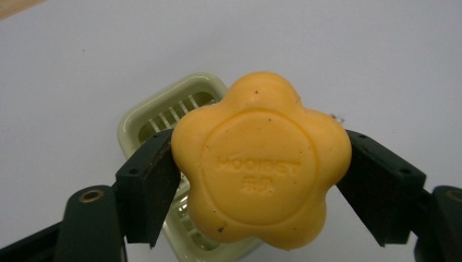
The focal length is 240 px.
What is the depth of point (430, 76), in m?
0.20
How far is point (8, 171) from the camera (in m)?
0.20
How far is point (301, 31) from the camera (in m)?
0.23
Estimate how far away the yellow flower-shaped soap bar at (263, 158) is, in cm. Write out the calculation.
True size: about 4.8 cm
Edges: (204, 232), (304, 108)
Size in the image = sqrt((304 - 204)^2 + (232 - 108)^2) = 159 px
Distance = focal length * true size / size in the image = 240 * 4.8 / 159 = 7.2 cm
